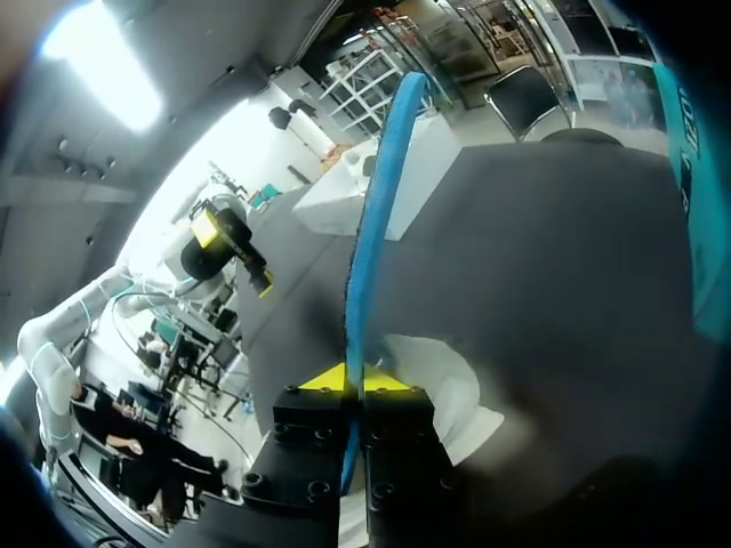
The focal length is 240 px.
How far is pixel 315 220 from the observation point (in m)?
0.598

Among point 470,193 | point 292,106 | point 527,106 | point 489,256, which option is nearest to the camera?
point 489,256

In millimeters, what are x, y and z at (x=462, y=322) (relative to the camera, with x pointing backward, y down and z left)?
(-235, 48, -110)

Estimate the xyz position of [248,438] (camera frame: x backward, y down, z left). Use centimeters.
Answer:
(-147.8, 130.7, 88.2)

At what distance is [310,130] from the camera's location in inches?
165.69

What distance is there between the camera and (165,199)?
10.597 feet

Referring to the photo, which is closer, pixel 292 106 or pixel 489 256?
pixel 489 256

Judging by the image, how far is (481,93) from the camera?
2.711 metres

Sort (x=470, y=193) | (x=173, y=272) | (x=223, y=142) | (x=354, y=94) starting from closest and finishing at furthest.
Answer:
1. (x=470, y=193)
2. (x=173, y=272)
3. (x=354, y=94)
4. (x=223, y=142)

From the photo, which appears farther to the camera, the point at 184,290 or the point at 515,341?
the point at 184,290

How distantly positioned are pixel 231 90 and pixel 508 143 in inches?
203.21

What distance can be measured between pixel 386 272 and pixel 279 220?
3.405 ft

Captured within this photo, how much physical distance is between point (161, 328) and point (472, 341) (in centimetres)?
246.2

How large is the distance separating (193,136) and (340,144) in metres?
3.048

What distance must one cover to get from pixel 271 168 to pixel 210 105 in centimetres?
192.3

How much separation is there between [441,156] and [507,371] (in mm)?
410

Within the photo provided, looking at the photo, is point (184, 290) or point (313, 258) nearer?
point (184, 290)

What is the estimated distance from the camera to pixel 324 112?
4144mm

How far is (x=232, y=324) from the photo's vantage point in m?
2.213

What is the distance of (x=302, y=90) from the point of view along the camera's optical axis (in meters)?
3.801

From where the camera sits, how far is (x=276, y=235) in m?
1.062

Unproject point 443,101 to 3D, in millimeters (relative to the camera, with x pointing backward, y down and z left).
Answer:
(-2492, -2398, -1169)

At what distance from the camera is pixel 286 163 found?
168.69 inches
